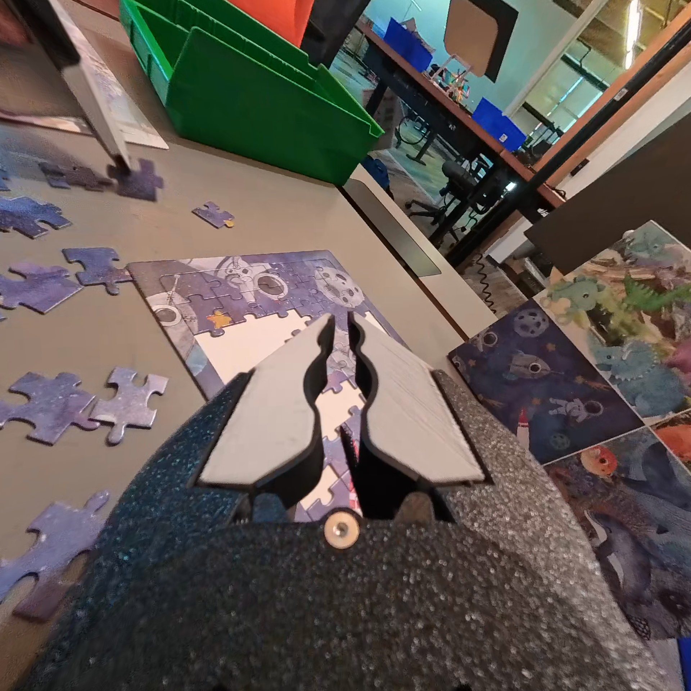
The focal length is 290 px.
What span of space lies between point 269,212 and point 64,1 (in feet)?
1.293

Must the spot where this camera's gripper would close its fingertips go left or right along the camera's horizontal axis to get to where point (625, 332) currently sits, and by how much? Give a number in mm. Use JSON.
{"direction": "right", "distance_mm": 260}

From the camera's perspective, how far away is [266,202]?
0.351m

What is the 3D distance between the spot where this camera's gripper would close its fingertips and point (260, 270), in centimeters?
15.7

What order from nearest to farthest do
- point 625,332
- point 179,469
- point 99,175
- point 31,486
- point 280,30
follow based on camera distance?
point 179,469
point 31,486
point 99,175
point 625,332
point 280,30

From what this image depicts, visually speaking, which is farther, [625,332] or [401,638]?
[625,332]

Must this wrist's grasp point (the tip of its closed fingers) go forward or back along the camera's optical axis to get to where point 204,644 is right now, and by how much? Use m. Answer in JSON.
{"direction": "back", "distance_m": 0.113}

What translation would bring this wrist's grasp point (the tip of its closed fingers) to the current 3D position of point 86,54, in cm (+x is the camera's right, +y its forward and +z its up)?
(-29.2, 17.6, 31.4)

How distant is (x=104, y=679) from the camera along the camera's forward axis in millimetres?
37

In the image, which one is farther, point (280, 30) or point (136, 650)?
point (280, 30)

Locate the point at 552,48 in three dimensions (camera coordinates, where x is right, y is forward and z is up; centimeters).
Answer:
(197.0, 275.7, 282.2)

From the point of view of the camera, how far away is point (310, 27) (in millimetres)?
755

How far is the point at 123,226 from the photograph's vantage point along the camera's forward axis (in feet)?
0.729

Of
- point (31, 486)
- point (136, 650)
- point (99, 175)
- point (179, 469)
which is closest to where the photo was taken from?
point (136, 650)

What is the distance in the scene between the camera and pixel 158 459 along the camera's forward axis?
68mm

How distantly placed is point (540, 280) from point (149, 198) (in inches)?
153.89

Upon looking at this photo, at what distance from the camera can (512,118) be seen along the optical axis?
319.9 centimetres

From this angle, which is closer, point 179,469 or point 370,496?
point 179,469

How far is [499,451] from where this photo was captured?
0.070m

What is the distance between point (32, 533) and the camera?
0.115 metres

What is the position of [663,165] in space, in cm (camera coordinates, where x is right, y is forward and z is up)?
(31.7, 28.9, 17.9)

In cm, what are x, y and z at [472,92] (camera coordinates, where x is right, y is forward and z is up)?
(126.5, 289.9, 252.8)

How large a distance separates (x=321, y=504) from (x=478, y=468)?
0.141 meters

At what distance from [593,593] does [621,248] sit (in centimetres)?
34.1

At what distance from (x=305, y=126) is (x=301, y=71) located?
0.221 meters

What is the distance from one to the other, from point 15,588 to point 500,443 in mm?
175

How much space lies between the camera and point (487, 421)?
7.8 cm
